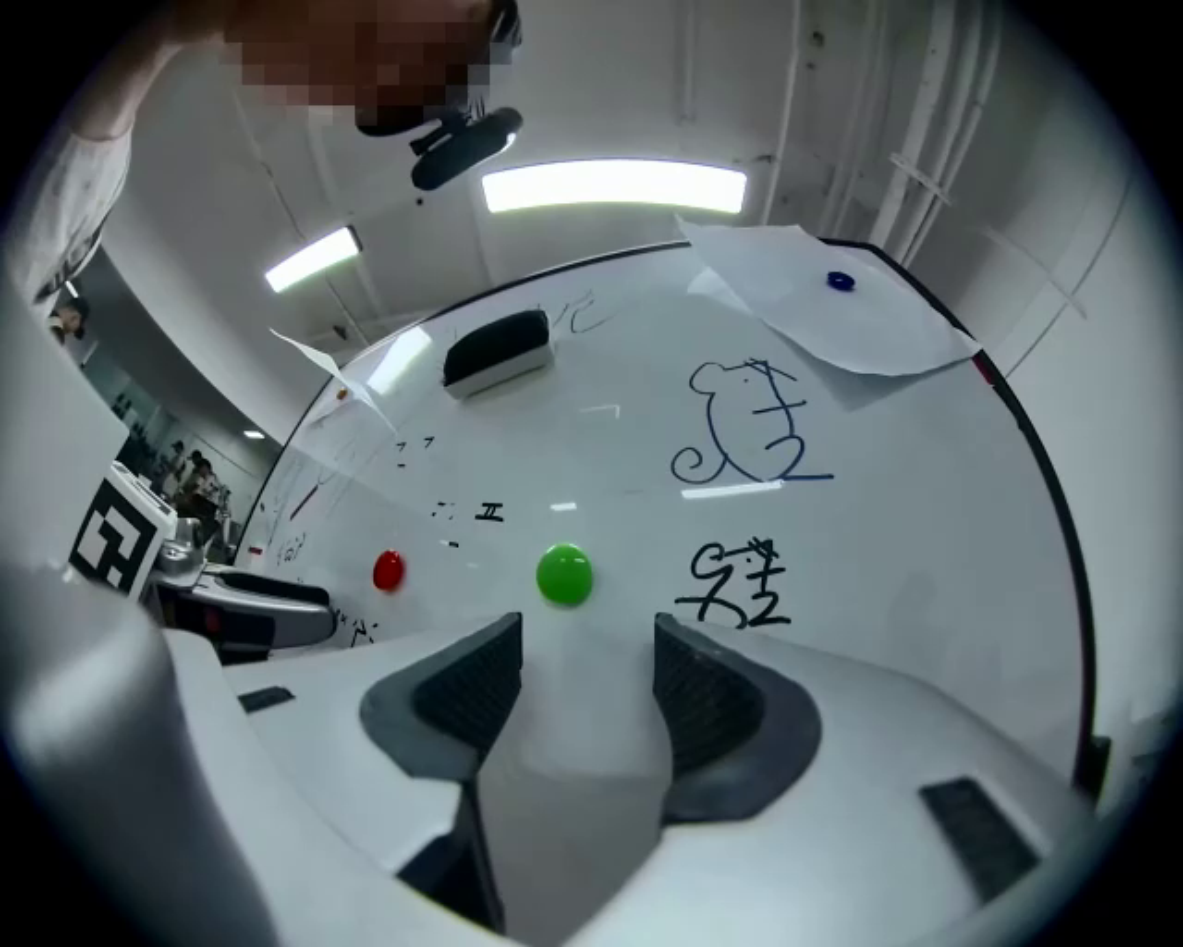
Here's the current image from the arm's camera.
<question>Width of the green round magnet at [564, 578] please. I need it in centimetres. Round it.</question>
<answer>3</answer>
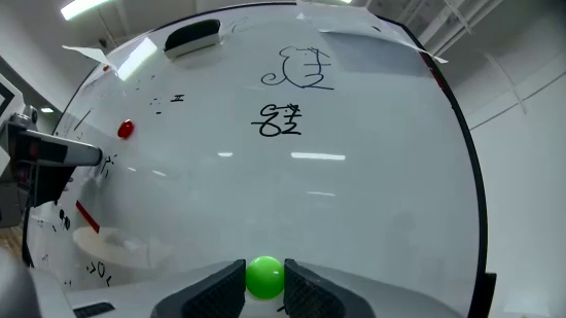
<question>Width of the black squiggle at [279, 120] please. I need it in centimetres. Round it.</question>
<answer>4</answer>
